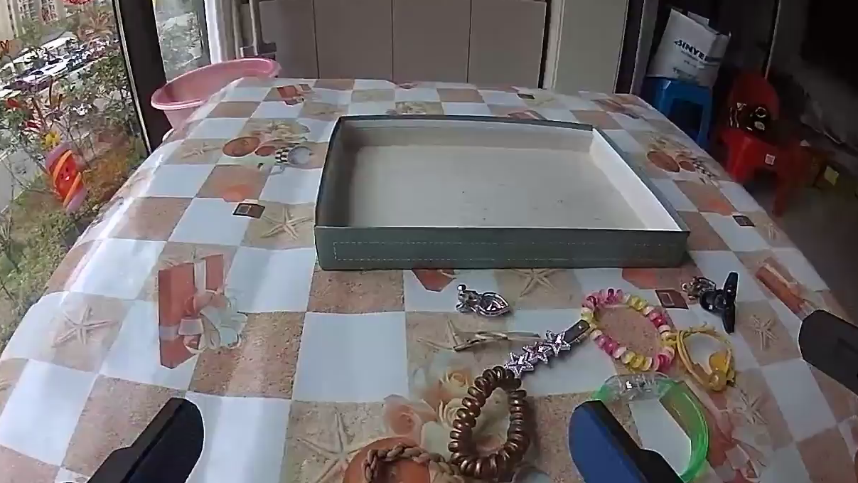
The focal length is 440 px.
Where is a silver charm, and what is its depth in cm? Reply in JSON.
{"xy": [491, 304], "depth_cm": 27.2}
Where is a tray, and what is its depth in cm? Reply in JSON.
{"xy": [412, 192], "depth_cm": 39.1}
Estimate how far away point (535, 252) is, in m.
0.299
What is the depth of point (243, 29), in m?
1.430
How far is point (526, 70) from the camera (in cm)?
150.4
